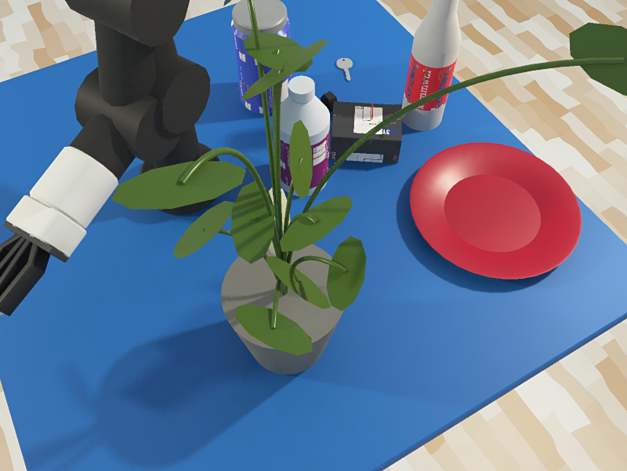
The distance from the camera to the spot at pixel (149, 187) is 300 millimetres.
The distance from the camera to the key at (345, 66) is 937 millimetres.
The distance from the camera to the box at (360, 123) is 809 millimetres.
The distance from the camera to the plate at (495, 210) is 782 millimetres.
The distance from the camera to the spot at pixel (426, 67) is 772 millimetres.
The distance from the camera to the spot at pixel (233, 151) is 349 millimetres.
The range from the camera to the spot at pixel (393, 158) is 822 millimetres.
